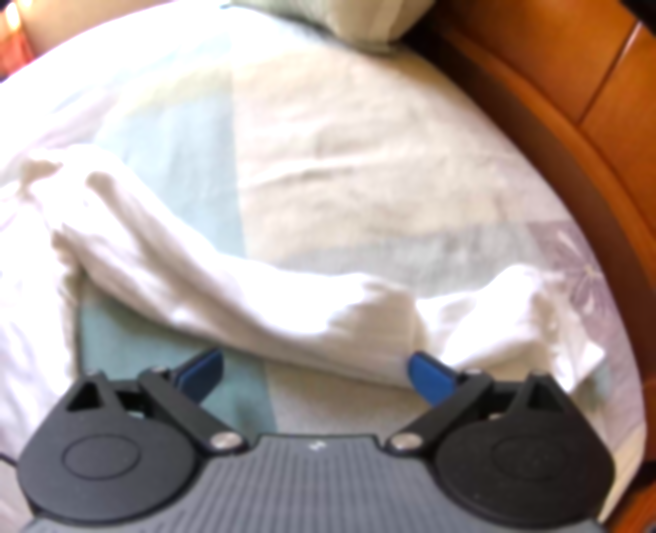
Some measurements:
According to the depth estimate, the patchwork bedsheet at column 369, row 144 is twenty-six centimetres from the camera.
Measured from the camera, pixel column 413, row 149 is twenty-six centimetres away.
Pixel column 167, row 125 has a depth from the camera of twenty-seven centimetres.
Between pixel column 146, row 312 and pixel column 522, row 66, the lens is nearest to pixel column 146, row 312.
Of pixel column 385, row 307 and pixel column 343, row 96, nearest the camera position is pixel column 385, row 307.
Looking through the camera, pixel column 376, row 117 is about twenty-eight centimetres away.
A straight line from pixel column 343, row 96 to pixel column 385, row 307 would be twenty-seven centimetres long.
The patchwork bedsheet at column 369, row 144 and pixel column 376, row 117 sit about five centimetres from each other.
